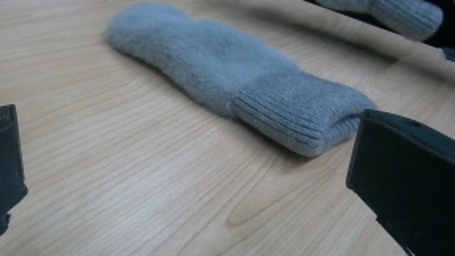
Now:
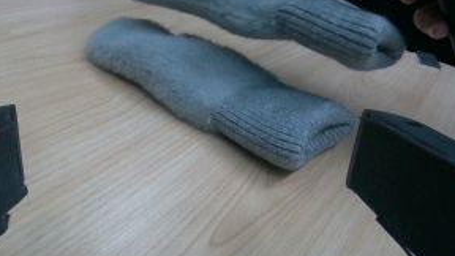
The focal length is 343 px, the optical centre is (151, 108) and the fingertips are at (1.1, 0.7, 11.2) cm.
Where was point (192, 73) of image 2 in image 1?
[212, 58]
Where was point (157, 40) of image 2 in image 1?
[178, 25]
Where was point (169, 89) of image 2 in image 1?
[189, 73]
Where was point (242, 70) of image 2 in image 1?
[263, 57]
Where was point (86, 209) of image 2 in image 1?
[104, 185]
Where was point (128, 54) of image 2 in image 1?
[149, 38]
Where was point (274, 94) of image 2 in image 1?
[294, 81]
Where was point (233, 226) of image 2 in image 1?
[249, 208]
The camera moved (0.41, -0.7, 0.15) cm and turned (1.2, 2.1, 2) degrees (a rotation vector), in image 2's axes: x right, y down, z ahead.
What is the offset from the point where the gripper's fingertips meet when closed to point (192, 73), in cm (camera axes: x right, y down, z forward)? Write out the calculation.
Same point in image 1: (212, 58)
Lens distortion: small
Corrected for the turn = (212, 58) rotated by (-1.2, -2.1, -2) degrees = (197, 64)
Parallax in y = 64 − 73 = -9 px, too small to triangulate
Estimated depth ≈ 25.0 cm
Right of the camera = (x − centre x) × depth ÷ focal length = (192 − 151) × 25.0 ÷ 343 = 3.0 cm
Down from the camera = (y − centre y) × depth ÷ focal length = (73 − 108) × 25.0 ÷ 343 = -2.6 cm
Offset = (right, down, depth) − fingertips = (3.0, -2.6, 25.0) − (1.1, 0.7, 11.2) = (1.9, -3.3, 13.8) cm
Between the fingers? no
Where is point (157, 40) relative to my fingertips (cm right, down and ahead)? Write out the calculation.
Same point in image 1: (178, 25)
Lens distortion: small
Corrected for the turn = (178, 25) rotated by (-1.2, -2.1, -2) degrees = (163, 32)
Parallax in y = 32 − 40 = -8 px, too small to triangulate
Estimated depth ≈ 27.5 cm
Right of the camera = (x − centre x) × depth ÷ focal length = (157 − 151) × 27.5 ÷ 343 = 0.5 cm
Down from the camera = (y − centre y) × depth ÷ focal length = (40 − 108) × 27.5 ÷ 343 = -5.5 cm
Offset = (right, down, depth) − fingertips = (0.5, -5.5, 27.5) − (1.1, 0.7, 11.2) = (-0.6, -6.2, 16.3) cm
Between the fingers? no
